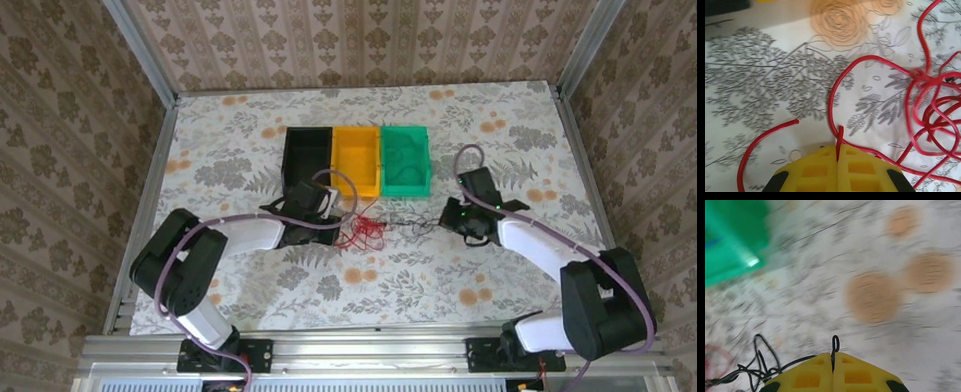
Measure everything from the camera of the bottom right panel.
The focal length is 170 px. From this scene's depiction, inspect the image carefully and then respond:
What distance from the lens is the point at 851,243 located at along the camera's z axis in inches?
5.10

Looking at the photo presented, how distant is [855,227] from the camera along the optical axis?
0.420ft

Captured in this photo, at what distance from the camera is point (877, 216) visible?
0.401 feet

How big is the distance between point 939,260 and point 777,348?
0.148m

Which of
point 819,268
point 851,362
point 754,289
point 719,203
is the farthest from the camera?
point 754,289

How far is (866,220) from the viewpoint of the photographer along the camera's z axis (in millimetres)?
125

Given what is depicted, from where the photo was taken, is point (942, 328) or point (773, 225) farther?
point (773, 225)

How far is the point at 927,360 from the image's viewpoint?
116mm

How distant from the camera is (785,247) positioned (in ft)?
0.491

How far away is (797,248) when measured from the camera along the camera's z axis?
146 millimetres

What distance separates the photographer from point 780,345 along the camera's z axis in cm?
15.7

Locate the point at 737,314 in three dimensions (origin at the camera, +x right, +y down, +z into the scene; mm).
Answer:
(-99, 19, 174)

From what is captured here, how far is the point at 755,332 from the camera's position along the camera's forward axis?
0.166 m

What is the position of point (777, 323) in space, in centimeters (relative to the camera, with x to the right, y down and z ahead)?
(-5.1, 2.5, 15.7)

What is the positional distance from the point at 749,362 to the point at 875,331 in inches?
5.17

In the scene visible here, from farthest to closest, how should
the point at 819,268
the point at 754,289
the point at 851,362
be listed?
the point at 754,289 > the point at 819,268 > the point at 851,362

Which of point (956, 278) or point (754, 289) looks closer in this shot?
point (956, 278)

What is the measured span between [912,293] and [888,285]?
0.016 meters

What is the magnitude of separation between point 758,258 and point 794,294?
4.2cm

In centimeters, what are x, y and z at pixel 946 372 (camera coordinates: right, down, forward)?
(7.5, 5.0, 11.2)

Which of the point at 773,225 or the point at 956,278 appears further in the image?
the point at 773,225

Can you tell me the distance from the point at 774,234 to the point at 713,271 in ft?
0.193

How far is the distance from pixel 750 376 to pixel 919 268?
18.3 cm
